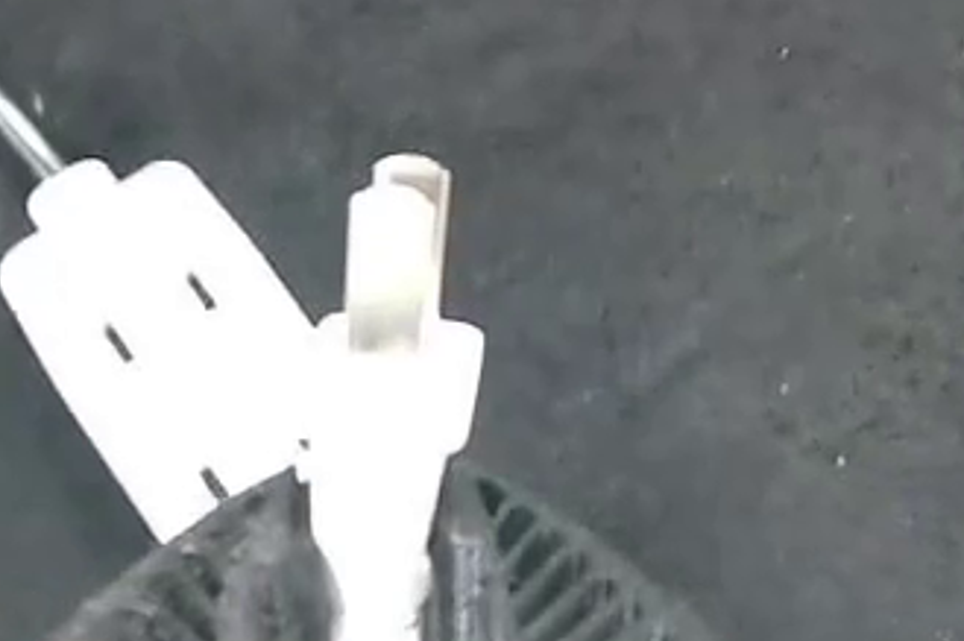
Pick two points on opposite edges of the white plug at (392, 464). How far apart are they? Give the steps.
Real size ≈ 1.2 cm
Edges: (308, 454), (444, 471)
Apparent size = √((444 - 308)² + (471 - 454)²) = 137 px
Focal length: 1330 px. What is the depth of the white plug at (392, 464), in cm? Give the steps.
Depth = focal length × real size / apparent size = 1330 × 1.2 / 137 = 11.6 cm
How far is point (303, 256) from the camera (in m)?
0.188
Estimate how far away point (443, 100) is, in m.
0.194
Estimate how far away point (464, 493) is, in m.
0.122
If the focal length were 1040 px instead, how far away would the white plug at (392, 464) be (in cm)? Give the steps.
Depth = focal length × real size / apparent size = 1040 × 1.2 / 137 = 9.1 cm
